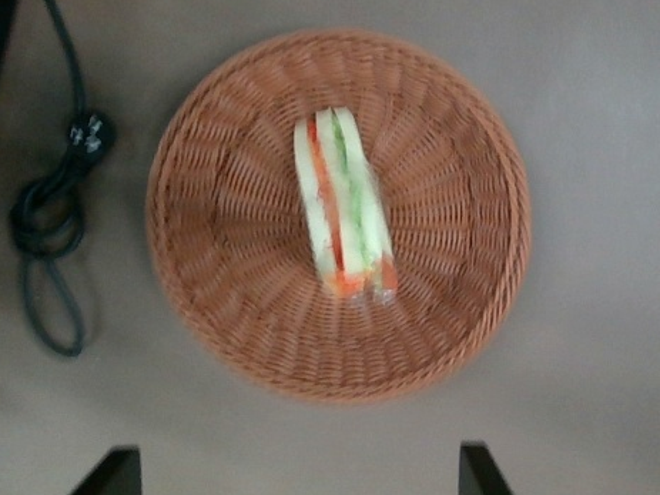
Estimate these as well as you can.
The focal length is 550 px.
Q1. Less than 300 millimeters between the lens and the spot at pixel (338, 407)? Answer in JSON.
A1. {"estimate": false}

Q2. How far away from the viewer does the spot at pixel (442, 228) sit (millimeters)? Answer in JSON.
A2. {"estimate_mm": 453}

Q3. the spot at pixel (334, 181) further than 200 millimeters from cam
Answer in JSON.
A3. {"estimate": true}

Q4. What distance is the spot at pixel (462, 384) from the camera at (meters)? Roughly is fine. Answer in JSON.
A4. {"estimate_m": 0.50}

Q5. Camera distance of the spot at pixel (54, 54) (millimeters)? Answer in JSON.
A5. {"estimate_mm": 469}

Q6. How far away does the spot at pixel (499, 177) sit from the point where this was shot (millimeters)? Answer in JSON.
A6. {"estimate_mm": 414}

